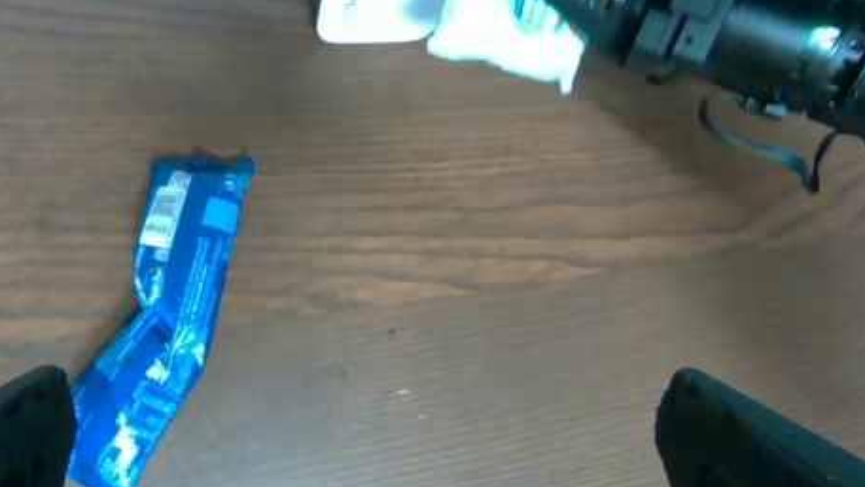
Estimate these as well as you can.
- tcp to the blue packet along the approach axis, how far
In millimeters, please.
- 162 mm.
- The blue packet, left or right of the fingertips, and how much, in millimeters?
- Left 111 mm.
